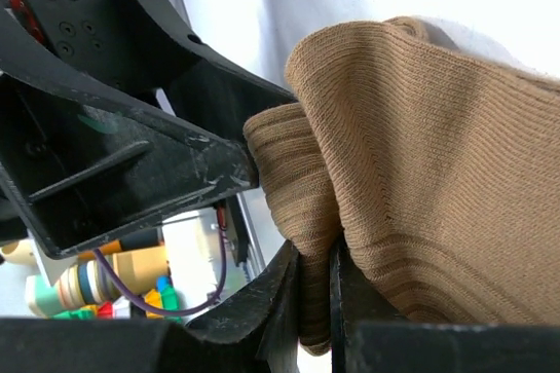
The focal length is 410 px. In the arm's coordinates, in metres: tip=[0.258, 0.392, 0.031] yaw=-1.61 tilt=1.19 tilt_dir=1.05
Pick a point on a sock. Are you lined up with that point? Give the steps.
Sock: pixel (490, 189)
Spot straight below the gripper: (351, 239)
Gap right in the image ≈ 0.061 m
Gap up in the image ≈ 0.045 m
Image right, in the arm's axes = (cos(yaw), sin(yaw)) = (cos(-1.61), sin(-1.61)) = (-0.039, -0.999)
Image up, in the arm's axes = (-sin(yaw), cos(yaw)) = (0.999, -0.039)
Move = gap right * image right + gap up * image up = 0.061 * (-0.039, -0.999) + 0.045 * (0.999, -0.039) = (0.043, -0.063) m
Goal = tip + move = (0.258, 0.392) + (0.043, -0.063) = (0.301, 0.329) m
Length of the move = sqrt(0.043^2 + (-0.063)^2) = 0.076 m
Lined up (within 0.02 m)? 0.076 >= 0.02, so no
